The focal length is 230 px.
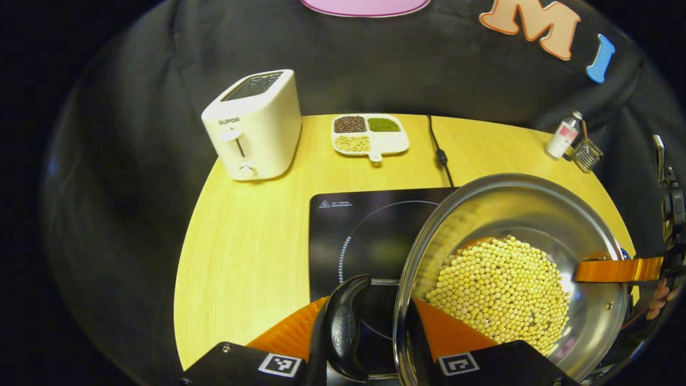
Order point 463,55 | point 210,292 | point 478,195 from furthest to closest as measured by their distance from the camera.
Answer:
point 463,55 > point 210,292 > point 478,195

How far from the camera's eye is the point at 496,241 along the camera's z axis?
185 millimetres

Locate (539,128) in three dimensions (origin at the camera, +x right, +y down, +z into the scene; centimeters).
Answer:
(60.1, -25.3, 46.5)

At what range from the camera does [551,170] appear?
1.334ft

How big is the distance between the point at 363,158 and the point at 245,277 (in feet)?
0.991

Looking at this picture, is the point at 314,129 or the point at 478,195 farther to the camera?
the point at 314,129

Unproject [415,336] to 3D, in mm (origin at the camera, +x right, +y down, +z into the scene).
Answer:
(35, 82, 86)

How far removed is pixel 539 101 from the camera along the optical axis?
393mm

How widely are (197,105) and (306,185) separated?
0.401 metres

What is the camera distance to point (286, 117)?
359mm

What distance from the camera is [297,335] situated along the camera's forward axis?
0.286 feet

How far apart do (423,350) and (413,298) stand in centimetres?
5.4

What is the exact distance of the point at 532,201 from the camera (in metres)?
0.161

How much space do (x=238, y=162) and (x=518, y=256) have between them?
412 millimetres

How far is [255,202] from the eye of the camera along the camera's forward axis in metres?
0.341

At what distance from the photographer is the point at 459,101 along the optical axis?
0.462 meters

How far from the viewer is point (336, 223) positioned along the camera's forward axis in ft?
0.854

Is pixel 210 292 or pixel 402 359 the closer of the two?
pixel 402 359

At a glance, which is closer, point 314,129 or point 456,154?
point 456,154

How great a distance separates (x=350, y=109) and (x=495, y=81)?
0.382 metres

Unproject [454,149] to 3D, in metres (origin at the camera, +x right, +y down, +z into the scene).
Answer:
(0.241, -0.114, 0.435)

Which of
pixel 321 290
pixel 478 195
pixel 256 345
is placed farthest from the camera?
pixel 321 290

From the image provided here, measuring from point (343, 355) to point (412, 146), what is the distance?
43.2 centimetres
